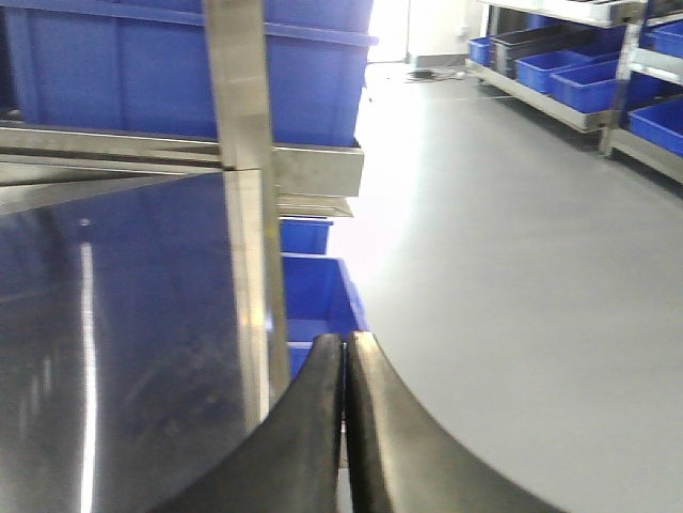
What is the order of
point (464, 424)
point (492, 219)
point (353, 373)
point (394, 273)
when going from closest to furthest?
1. point (353, 373)
2. point (464, 424)
3. point (394, 273)
4. point (492, 219)

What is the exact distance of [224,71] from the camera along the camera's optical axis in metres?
0.604

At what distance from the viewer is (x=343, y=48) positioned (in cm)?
70.2

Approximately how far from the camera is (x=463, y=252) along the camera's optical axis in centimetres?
201.0

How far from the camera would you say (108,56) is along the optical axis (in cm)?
66.6

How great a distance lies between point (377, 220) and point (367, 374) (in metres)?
2.185

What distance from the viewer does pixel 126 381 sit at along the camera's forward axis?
0.333m

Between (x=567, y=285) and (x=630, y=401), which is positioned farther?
(x=567, y=285)

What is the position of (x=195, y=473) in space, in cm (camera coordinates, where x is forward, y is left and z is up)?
(27.3, 7.3, -12.1)

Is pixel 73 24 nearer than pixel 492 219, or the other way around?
pixel 73 24

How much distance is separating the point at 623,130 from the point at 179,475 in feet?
9.923

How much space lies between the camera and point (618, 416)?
128.3 centimetres

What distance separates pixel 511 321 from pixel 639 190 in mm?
1326

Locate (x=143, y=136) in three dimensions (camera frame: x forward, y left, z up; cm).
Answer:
(67.0, 24.7, 12.9)

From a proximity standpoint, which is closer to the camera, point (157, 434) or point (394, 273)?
point (157, 434)

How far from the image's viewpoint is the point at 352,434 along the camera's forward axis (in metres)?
0.099

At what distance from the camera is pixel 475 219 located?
226.8 centimetres

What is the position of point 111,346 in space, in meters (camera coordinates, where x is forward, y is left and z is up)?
(0.363, 0.155, -0.074)

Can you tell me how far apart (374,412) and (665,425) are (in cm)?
146.0

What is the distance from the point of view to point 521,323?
161.8 cm

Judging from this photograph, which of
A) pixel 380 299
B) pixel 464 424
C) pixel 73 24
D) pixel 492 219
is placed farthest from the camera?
pixel 492 219

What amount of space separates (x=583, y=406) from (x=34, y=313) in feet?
4.227

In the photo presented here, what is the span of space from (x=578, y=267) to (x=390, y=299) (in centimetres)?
71.6
